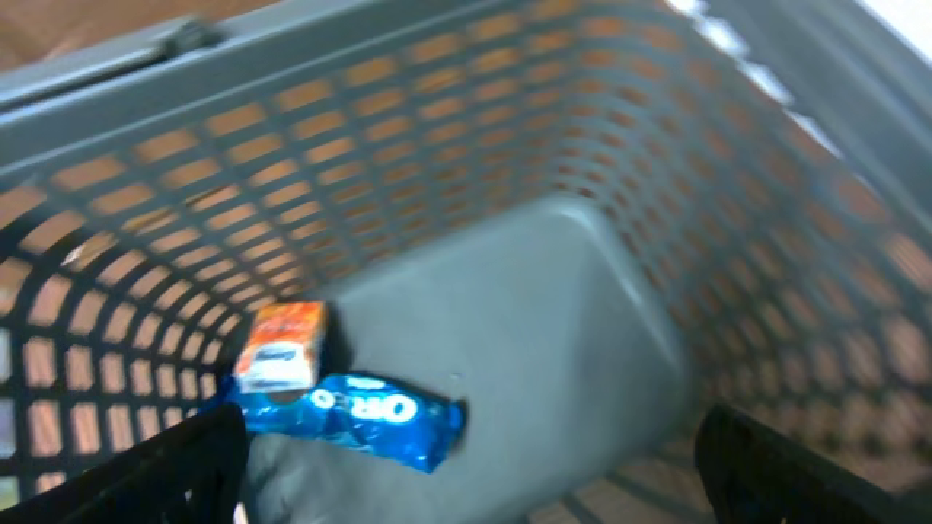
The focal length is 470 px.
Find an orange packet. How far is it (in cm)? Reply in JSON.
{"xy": [280, 357], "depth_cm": 34.6}
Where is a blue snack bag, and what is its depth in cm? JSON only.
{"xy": [357, 412], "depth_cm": 36.2}
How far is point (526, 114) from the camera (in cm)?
33.5
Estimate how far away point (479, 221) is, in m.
0.444
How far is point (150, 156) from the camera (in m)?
0.236
